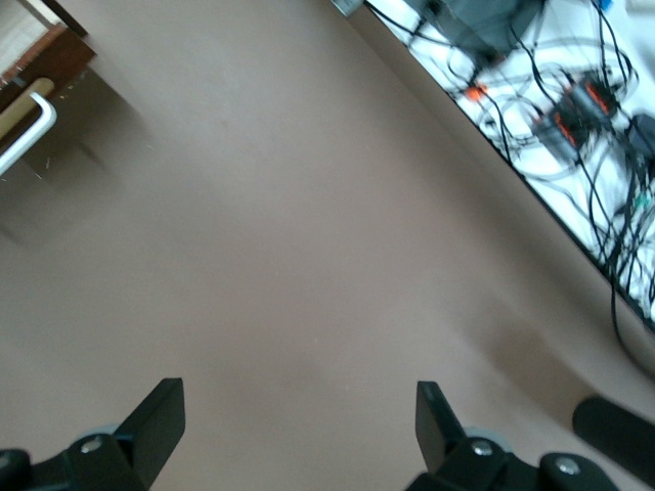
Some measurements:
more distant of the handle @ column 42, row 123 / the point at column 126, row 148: The point at column 126, row 148
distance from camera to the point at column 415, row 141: 0.670 meters
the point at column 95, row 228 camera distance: 0.612 meters
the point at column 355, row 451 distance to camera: 0.684 meters
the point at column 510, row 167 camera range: 0.686 meters
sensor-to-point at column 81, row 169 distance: 0.604 meters
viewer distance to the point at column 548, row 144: 0.675 meters
